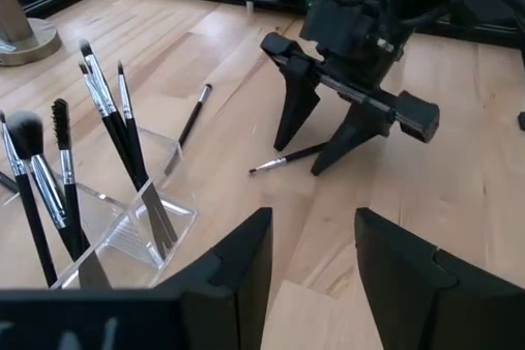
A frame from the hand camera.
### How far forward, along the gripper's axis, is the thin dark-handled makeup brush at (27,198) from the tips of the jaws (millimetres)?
80 mm

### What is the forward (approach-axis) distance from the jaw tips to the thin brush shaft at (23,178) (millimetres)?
82 mm

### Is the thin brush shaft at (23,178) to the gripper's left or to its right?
left

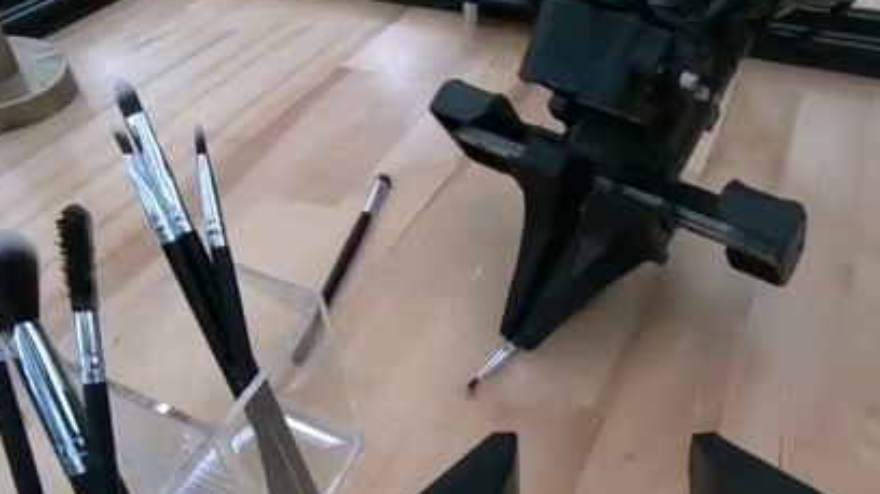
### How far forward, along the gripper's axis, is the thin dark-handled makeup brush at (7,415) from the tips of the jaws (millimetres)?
80 mm

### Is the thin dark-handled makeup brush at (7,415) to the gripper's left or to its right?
left

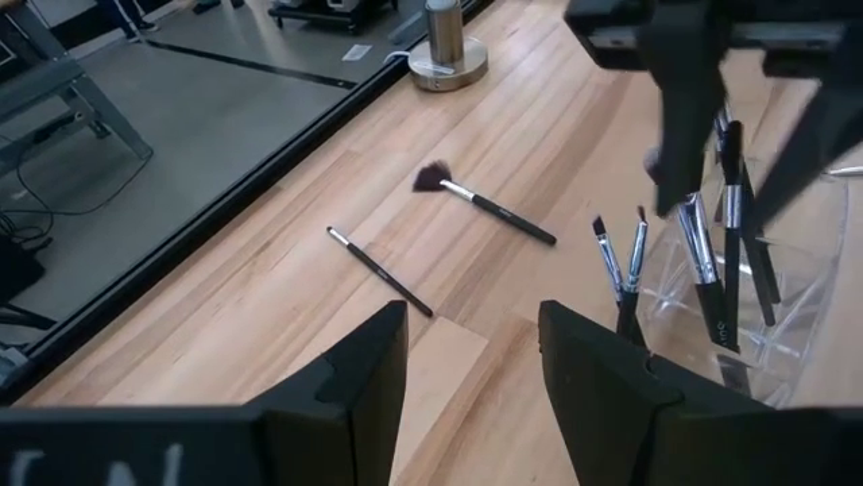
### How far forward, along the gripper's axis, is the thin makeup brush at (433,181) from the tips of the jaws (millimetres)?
307 mm

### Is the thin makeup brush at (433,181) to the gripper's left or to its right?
left

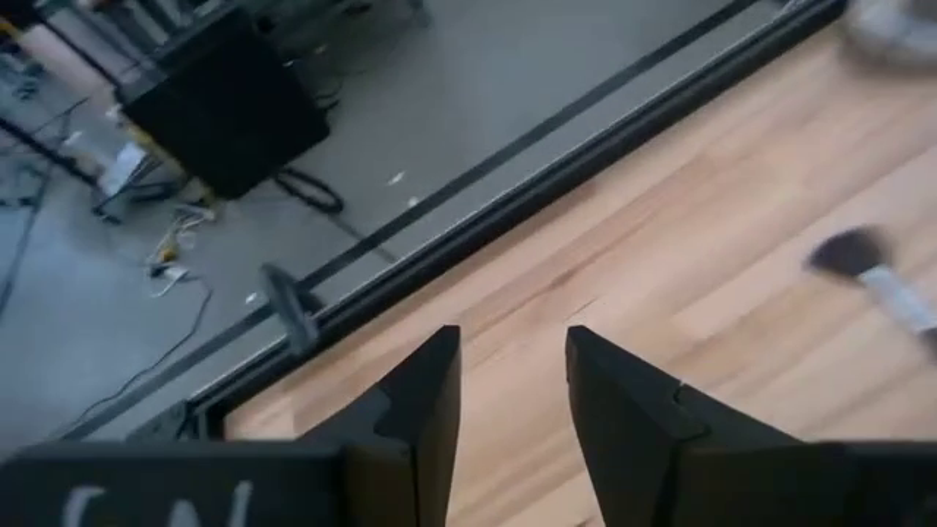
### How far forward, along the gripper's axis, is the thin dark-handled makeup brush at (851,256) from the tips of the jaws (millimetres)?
164 mm

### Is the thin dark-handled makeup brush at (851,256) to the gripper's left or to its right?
right

